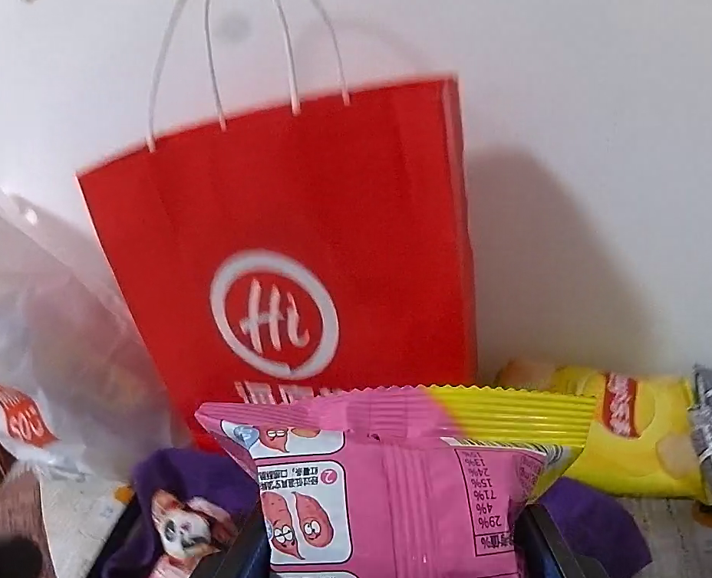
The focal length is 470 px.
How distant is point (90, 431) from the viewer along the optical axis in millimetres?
336

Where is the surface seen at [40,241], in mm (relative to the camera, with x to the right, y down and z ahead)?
(-269, -56, 340)

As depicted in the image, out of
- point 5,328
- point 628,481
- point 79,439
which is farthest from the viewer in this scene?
point 79,439

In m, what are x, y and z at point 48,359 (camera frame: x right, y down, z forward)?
(-0.240, 0.041, 0.309)

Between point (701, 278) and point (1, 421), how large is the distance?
653 millimetres

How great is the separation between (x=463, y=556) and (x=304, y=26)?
33.8 cm

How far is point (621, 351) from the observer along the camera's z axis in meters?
0.36

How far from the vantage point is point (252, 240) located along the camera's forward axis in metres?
0.25

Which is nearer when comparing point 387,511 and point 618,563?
point 387,511

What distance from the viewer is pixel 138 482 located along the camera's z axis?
32.8 cm

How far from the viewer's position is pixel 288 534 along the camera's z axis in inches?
3.24

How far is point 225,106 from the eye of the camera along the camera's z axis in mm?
342

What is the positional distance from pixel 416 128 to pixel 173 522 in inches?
10.29

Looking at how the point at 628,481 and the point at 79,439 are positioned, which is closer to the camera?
the point at 628,481

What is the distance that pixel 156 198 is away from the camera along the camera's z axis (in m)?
0.25

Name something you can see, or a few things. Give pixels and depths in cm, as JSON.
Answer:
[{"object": "yellow chips bag", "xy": [630, 430], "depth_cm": 28.6}, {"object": "purple cloth", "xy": [591, 522], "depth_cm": 23.0}]

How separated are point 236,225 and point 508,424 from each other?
0.19 metres

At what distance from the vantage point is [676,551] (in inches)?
8.84
